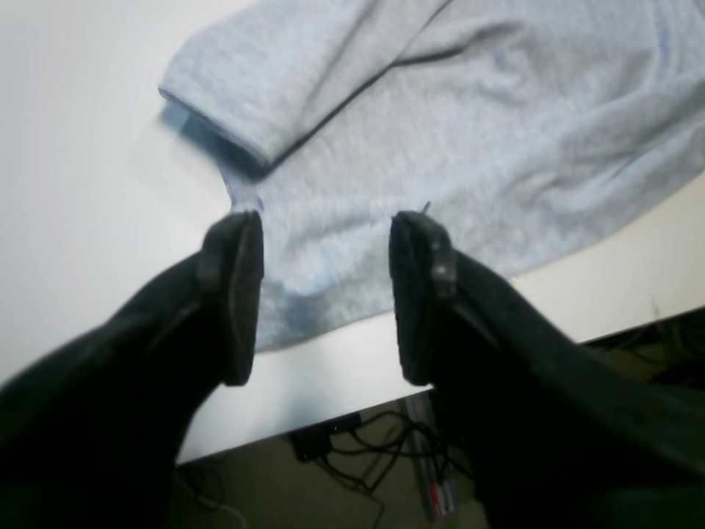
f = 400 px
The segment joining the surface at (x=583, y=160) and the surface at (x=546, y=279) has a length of 8.8 cm.
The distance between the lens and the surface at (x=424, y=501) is 92.9 cm.
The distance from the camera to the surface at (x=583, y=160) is 27.4 cm.
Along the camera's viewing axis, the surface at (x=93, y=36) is 22.1 cm out.
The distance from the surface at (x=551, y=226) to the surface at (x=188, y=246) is 22.1 cm.
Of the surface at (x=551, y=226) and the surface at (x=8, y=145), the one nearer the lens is the surface at (x=8, y=145).
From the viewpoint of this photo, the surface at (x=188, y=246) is 21.2 cm away.
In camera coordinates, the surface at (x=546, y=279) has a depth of 25.4 cm.
